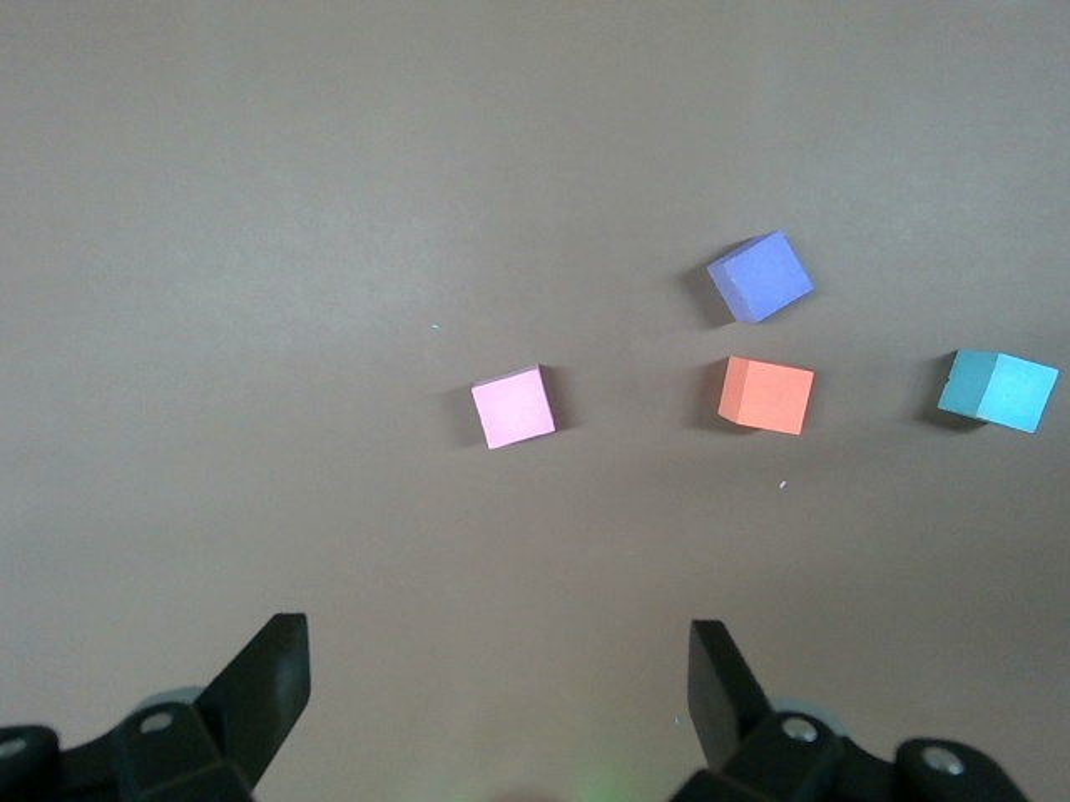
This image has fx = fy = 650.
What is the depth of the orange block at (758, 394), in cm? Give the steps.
Real span: about 7.5 cm
Edges: (724, 387), (806, 404)
Span in the image = sqrt((806 - 724)^2 + (404 - 387)^2) = 84 px
Depth = focal length * real span / span in the image = 650 * 7.5 / 84 = 58.0 cm
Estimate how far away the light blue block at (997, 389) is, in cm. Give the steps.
Real span: about 6.4 cm
Edges: (988, 422), (1007, 354)
Span in the image = sqrt((1007 - 988)^2 + (422 - 354)^2) = 71 px
Depth = focal length * real span / span in the image = 650 * 6.4 / 71 = 58.6 cm
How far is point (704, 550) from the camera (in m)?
0.68
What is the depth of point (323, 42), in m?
0.61
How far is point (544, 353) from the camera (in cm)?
64.9
